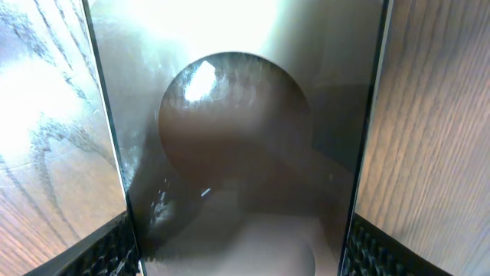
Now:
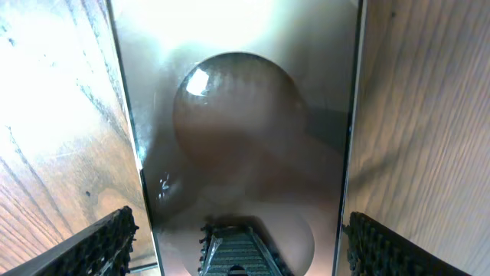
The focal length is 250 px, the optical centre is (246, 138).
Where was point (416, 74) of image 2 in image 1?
[397, 139]
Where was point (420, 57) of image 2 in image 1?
[400, 126]
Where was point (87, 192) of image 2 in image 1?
hidden
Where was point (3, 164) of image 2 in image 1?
[46, 222]
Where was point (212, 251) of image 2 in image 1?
moved
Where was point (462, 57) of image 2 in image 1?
[435, 124]
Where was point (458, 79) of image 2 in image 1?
[434, 140]
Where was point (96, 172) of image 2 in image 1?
hidden
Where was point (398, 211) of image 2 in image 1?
hidden
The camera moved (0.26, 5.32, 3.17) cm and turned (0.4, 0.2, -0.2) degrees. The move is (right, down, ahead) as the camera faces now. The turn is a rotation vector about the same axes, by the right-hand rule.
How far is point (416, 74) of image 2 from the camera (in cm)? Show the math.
Same point in image 1: (397, 139)
Lens distortion: small
With the camera's turn undone = (397, 139) rotated by (-0.4, -0.2, 0.2) degrees = (396, 141)
Parallax in y = 141 − 74 = 67 px
Pixels from centre = 141 − 138 = 3 px
Depth = (focal length × move down − pixels from centre × move ahead) ÷ parallax = (250 × 5.32 − 3 × 3.17) ÷ 67 = (1330 − 9.51) ÷ 67 = 1320.49 ÷ 67 = 19.7 cm
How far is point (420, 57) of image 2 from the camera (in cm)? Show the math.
Same point in image 1: (400, 126)
Lens distortion: small
With the camera's turn undone = (400, 126) rotated by (-0.4, -0.2, 0.2) degrees = (399, 128)
Parallax in y = 128 − 57 = 71 px
Pixels from centre = 128 − 138 = -10 px
Depth = (focal length × move down − pixels from centre × move ahead) ÷ parallax = (250 × 5.32 − (-10) × 3.17) ÷ 71 = (1330 − (-31.7)) ÷ 71 = 1361.7 ÷ 71 = 19.2 cm
